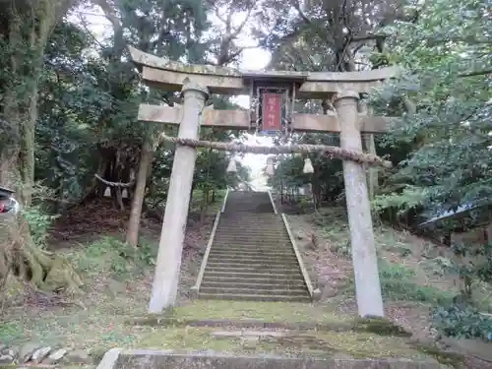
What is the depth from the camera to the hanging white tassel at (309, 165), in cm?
853.1
